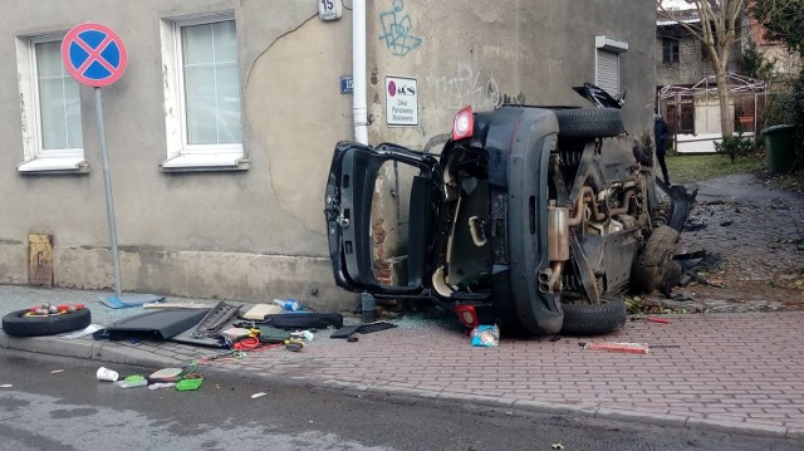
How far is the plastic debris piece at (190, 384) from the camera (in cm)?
591.4
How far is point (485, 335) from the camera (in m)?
6.576
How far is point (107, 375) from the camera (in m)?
6.254
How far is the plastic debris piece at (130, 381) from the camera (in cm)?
608.6
